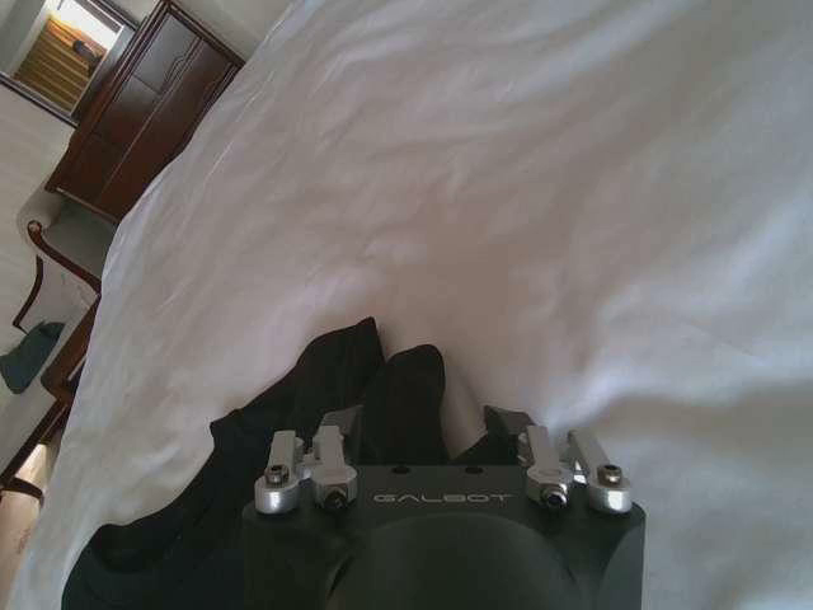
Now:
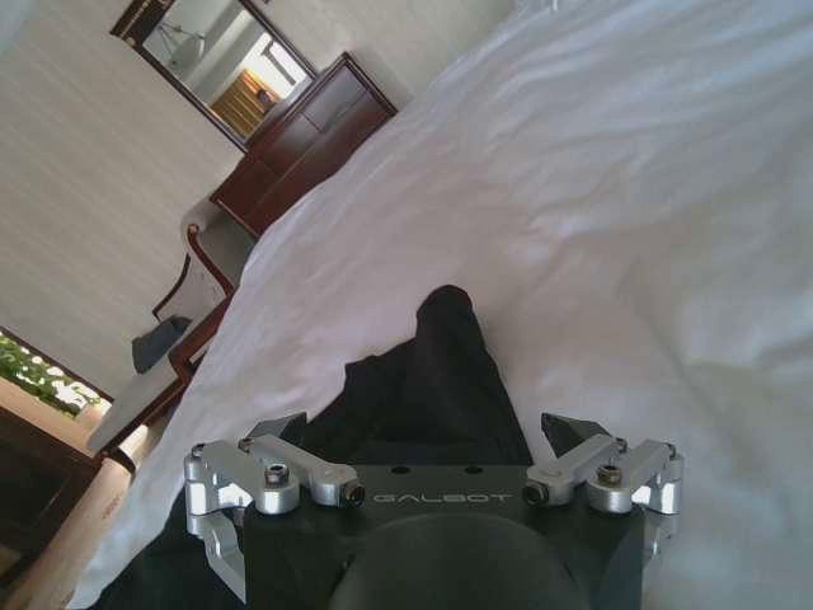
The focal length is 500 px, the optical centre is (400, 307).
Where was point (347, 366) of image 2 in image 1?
[212, 425]
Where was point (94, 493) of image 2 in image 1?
[2, 528]
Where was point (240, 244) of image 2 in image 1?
[98, 231]
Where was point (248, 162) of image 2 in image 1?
[81, 137]
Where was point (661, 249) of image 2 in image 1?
[477, 295]
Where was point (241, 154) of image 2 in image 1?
[71, 129]
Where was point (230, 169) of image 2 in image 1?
[62, 148]
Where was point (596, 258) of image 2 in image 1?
[425, 300]
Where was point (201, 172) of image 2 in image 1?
[26, 156]
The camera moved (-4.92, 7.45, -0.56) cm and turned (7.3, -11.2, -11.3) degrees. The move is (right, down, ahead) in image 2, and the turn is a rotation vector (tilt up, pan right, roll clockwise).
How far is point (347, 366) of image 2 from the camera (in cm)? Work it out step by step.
Match in image 1: (212, 425)
Lens distortion: small
With the camera's turn undone = (212, 425) rotated by (-7.3, 11.2, 11.3) degrees = (288, 456)
Shift in y = 456 − 366 = 90 px
Pixels from centre = 456 − 307 = 149 px
Depth = (focal length × move down − pixels from centre × move ahead) / shift = (500 × 7.45 − 149 × (-0.56)) / 90 = (3725 − (-83.44)) / 90 = 3808.44 / 90 = 42.3 cm
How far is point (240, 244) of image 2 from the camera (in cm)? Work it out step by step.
Match in image 1: (98, 231)
Lens distortion: small
With the camera's turn undone = (98, 231) rotated by (-7.3, 11.2, 11.3) degrees = (234, 256)
Shift in y = 256 − 244 = 12 px
Pixels from centre = 256 − 307 = -51 px
Depth = (focal length × move down − pixels from centre × move ahead) / shift = (500 × 7.45 − (-51) × (-0.56)) / 12 = (3725 − 28.56) / 12 = 3696.44 / 12 = 308.0 cm
